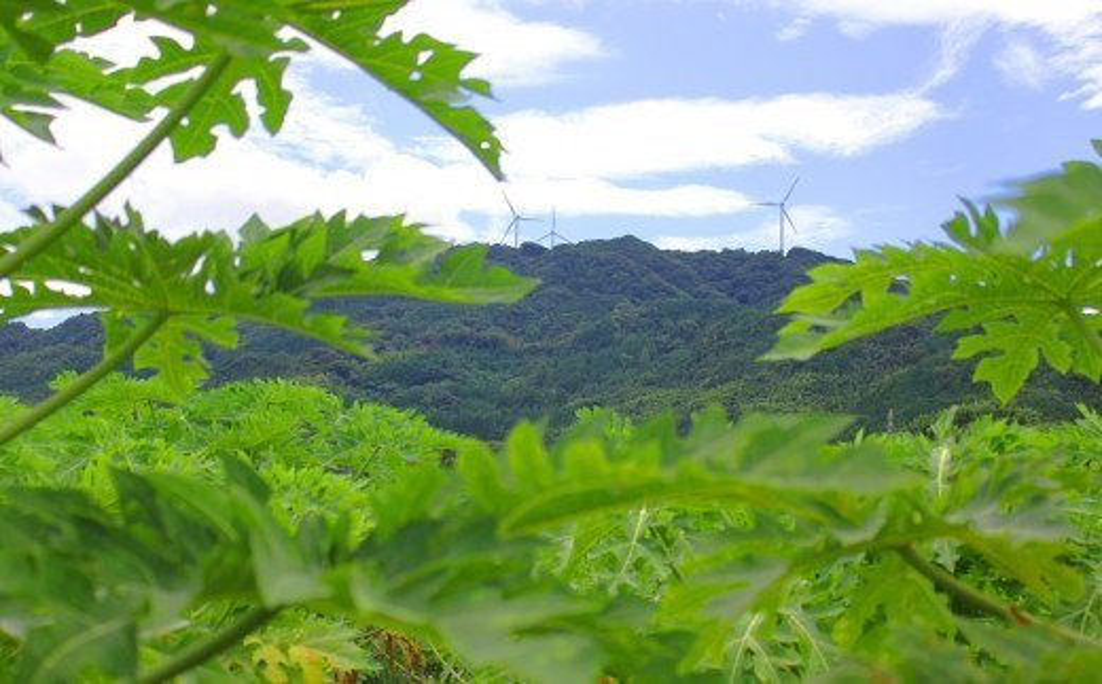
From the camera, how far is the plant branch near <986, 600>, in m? 1.88 m.
